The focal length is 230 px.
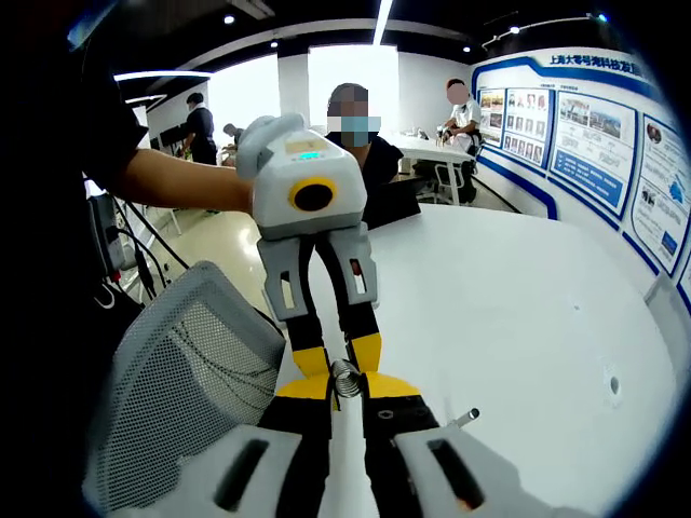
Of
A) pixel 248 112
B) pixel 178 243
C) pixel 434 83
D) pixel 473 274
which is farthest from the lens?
pixel 248 112

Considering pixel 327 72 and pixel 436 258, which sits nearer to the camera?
pixel 436 258

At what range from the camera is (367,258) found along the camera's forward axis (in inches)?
6.52

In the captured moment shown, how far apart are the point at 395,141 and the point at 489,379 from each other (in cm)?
252.4

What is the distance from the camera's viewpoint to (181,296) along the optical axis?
0.198 meters

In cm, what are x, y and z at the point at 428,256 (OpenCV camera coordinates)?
(16.8, -2.2, 46.8)

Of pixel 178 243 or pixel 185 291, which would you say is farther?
pixel 178 243

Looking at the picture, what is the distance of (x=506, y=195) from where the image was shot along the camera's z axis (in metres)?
2.767

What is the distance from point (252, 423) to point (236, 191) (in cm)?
28.5

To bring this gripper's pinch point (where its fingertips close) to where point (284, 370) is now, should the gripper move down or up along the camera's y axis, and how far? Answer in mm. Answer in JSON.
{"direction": "down", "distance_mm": 75}

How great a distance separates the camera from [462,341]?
29.5 centimetres

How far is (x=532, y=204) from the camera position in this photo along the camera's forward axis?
85.46 inches

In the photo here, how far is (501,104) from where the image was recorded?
228.3 cm

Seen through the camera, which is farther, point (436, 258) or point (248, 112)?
point (248, 112)

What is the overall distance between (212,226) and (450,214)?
8.815ft

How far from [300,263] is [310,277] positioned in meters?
0.262

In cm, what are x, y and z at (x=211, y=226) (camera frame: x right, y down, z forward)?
(-170.4, -50.1, 240.8)

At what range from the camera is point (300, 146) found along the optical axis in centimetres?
12.4

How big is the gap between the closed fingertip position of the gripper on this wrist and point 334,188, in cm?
10.9

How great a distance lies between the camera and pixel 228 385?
22.5cm

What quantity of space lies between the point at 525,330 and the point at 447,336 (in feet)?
0.509

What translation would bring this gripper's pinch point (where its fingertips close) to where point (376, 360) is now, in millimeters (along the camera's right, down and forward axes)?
(13, 0, 14)

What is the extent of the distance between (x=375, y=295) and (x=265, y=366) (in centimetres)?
22.4

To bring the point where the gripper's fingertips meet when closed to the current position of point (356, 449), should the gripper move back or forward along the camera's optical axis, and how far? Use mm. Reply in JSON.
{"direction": "forward", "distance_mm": 63}

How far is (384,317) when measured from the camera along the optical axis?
0.340 m

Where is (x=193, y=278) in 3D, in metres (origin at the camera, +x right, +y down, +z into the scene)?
(-0.174, 0.014, 0.212)

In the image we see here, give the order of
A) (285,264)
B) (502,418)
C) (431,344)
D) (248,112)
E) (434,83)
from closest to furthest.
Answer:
(285,264) → (502,418) → (431,344) → (434,83) → (248,112)
